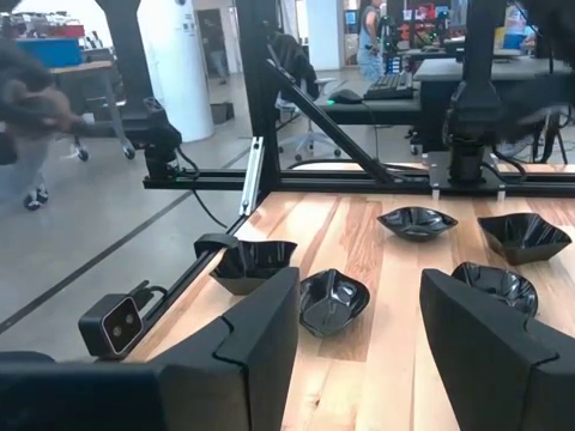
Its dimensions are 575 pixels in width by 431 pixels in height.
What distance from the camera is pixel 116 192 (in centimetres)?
335.1

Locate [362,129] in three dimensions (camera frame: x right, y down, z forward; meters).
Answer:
(0.249, -0.283, 1.267)

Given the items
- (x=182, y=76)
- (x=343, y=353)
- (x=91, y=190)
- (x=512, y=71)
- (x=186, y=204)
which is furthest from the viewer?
(x=182, y=76)

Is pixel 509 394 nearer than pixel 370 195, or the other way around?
pixel 509 394

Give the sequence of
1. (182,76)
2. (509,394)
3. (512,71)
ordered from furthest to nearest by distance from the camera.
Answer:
(182,76), (512,71), (509,394)

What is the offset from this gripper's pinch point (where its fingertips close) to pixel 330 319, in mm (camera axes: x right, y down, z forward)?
(23, 85, 280)

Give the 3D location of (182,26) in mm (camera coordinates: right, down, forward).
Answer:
(-1010, -1841, 3890)

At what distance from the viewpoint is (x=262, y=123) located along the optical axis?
0.72 m

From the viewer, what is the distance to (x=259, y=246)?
50.7 centimetres

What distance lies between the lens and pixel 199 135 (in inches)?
170.58

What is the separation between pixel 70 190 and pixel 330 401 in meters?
3.73

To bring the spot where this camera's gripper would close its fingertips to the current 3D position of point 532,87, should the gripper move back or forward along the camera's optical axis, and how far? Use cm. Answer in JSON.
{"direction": "forward", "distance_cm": 16.0}

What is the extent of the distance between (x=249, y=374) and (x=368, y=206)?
2.016ft

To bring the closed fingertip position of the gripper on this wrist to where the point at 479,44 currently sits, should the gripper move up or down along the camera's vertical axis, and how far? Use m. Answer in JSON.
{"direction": "up", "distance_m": 0.278}

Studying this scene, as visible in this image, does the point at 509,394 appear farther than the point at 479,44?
No

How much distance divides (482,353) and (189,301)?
0.43 meters

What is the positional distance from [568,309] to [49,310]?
2.09 m

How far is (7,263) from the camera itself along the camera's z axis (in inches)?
94.28

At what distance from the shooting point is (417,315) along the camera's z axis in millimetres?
395

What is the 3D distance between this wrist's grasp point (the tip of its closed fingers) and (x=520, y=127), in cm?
25.1

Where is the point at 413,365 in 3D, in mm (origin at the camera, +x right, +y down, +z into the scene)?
(114, 135, 337)

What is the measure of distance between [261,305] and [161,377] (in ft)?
0.15

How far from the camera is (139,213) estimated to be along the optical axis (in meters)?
2.87

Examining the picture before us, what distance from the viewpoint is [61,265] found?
7.556 ft

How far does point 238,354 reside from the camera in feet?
0.20

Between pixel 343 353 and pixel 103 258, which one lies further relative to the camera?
pixel 103 258

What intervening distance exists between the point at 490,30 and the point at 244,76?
0.40 m
